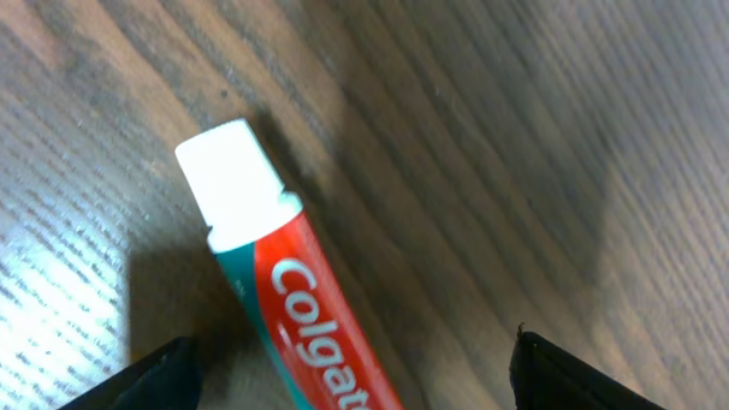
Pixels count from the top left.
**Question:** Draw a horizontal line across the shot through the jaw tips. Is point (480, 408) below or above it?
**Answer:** below

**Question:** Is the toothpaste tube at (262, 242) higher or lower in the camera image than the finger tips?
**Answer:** higher

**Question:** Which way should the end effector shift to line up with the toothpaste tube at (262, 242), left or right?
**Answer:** left

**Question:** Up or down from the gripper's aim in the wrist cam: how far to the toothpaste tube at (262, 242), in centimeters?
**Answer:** 3.2 up

